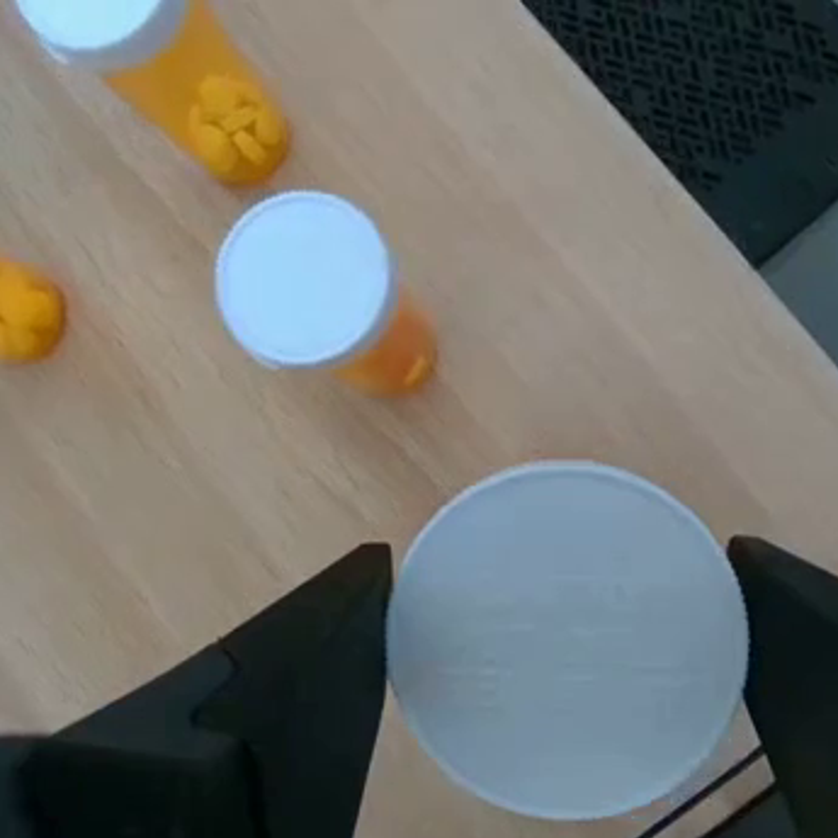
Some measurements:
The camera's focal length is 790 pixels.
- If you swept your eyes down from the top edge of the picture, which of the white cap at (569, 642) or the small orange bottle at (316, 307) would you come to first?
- the small orange bottle
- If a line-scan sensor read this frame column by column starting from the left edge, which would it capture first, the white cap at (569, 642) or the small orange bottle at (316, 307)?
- the small orange bottle
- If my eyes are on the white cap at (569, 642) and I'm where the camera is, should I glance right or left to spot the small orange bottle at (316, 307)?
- left
